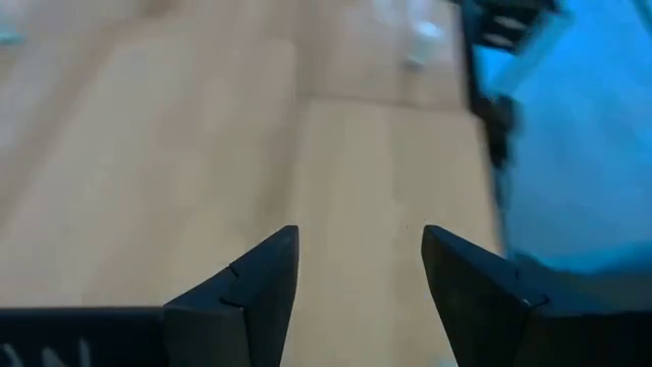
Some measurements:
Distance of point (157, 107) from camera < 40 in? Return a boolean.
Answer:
True
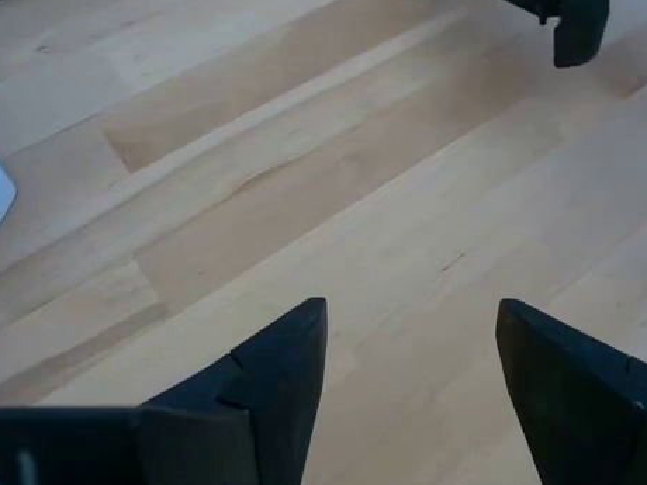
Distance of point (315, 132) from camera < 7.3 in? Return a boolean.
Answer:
False
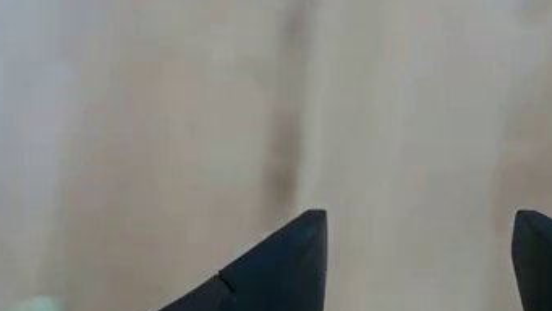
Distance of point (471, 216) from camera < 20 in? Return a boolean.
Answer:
True
